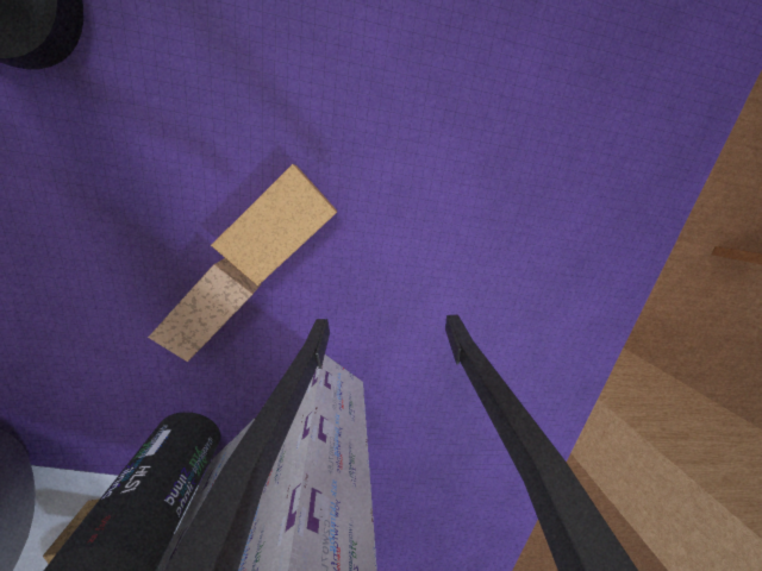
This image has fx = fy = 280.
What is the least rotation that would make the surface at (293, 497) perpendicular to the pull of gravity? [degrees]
89

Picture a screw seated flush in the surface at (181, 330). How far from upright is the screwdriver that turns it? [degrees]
0

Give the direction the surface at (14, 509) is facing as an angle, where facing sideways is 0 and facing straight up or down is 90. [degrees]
24

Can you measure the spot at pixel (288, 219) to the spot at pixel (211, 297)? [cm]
9

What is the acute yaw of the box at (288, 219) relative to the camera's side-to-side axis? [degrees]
41

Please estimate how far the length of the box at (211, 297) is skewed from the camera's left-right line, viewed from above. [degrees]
44

